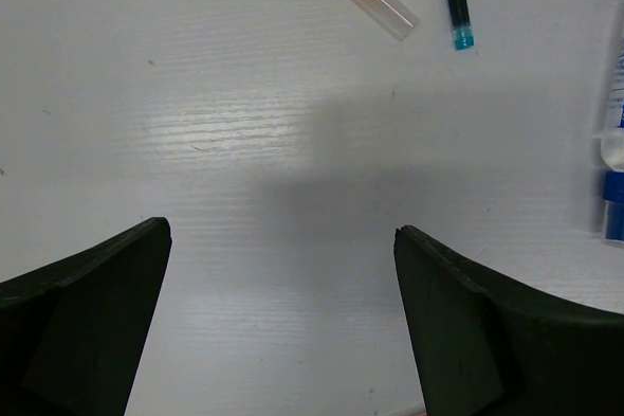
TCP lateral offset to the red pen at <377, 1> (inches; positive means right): 1.9
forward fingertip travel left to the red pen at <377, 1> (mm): 142
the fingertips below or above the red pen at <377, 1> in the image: below
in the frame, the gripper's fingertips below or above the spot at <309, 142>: below
